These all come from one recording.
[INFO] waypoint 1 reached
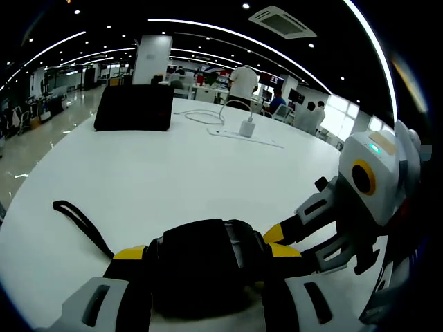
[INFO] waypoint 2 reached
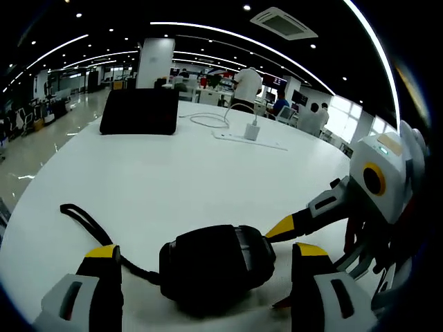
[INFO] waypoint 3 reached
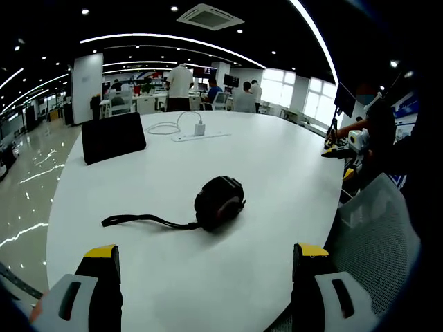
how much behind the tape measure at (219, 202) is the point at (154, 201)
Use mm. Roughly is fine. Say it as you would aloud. Seventy-two millimetres
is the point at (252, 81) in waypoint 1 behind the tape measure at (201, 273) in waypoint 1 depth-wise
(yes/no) Yes
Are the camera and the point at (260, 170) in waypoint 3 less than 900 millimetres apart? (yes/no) Yes
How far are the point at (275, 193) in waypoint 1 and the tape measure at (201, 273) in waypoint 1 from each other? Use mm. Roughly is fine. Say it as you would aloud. Two hundred thirty-nine millimetres
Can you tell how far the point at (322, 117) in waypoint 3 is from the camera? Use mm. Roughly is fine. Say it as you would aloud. Three thousand seven hundred eighteen millimetres
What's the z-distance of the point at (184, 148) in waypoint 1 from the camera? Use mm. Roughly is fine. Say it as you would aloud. Three hundred eighteen millimetres
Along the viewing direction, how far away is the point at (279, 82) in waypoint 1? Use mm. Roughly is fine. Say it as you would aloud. Three thousand one hundred sixty-four millimetres
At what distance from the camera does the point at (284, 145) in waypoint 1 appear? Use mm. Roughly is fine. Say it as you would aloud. Five hundred forty-five millimetres
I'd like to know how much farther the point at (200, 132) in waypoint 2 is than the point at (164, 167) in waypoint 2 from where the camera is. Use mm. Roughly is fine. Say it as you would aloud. One hundred eighty-one millimetres
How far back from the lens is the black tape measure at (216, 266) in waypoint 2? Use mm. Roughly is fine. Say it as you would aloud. Sixty-two millimetres
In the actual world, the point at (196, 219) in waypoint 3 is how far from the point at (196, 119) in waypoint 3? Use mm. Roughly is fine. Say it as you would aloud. Seven hundred ninety-seven millimetres
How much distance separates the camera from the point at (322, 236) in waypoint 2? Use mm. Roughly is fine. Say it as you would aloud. One hundred ninety-three millimetres
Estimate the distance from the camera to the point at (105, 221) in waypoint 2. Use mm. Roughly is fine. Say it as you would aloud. One hundred forty-six millimetres
